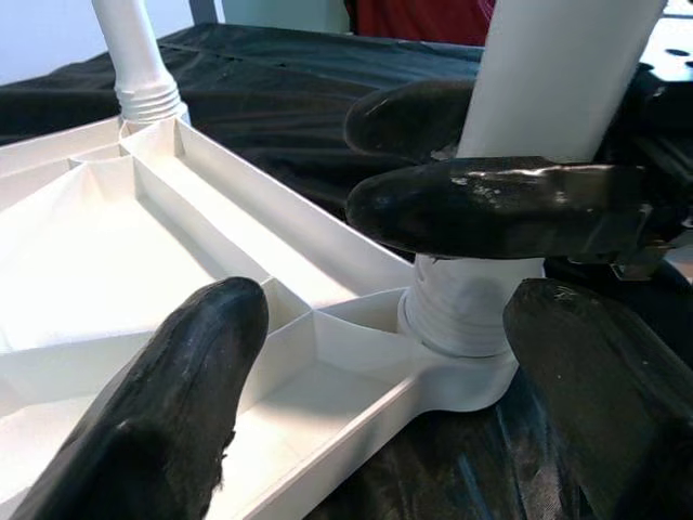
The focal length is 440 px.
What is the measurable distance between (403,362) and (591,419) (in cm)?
10.0

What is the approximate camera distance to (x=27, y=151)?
30.0cm

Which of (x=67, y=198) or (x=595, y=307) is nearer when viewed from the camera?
(x=595, y=307)

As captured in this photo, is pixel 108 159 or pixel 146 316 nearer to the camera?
pixel 146 316

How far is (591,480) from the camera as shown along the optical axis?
0.229 ft

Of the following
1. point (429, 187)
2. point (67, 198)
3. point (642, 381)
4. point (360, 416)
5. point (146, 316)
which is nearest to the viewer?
point (642, 381)

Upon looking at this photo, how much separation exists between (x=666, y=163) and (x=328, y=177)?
0.226 metres

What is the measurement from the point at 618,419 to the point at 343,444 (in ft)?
0.317

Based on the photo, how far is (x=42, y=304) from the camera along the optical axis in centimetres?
20.3

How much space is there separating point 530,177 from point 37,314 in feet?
0.701

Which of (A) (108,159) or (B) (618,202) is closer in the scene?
(B) (618,202)

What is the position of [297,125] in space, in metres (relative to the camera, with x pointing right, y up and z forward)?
(-0.046, 0.110, 0.363)

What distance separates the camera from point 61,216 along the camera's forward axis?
264 mm

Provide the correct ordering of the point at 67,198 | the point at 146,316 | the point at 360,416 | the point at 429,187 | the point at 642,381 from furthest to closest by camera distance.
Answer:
the point at 67,198, the point at 146,316, the point at 360,416, the point at 429,187, the point at 642,381

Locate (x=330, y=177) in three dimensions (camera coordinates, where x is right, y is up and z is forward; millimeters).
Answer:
(-15, 56, 305)

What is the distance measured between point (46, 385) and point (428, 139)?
17.3cm

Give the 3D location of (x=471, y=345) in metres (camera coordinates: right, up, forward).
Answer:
(0.042, -0.031, 0.155)

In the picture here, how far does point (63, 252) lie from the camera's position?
0.238 metres

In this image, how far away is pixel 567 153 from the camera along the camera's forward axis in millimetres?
110

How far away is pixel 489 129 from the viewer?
0.117m

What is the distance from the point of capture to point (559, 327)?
0.081 metres

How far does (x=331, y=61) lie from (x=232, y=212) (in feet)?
1.012

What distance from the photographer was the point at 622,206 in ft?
0.327
